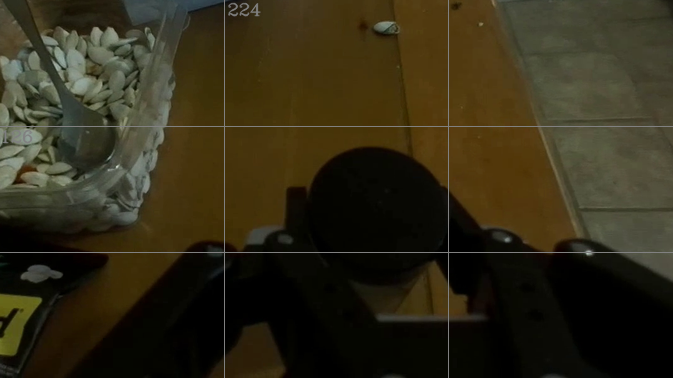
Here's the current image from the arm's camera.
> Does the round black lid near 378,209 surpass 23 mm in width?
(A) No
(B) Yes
(B) Yes
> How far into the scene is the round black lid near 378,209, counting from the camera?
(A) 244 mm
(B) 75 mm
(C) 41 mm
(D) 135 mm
(D) 135 mm
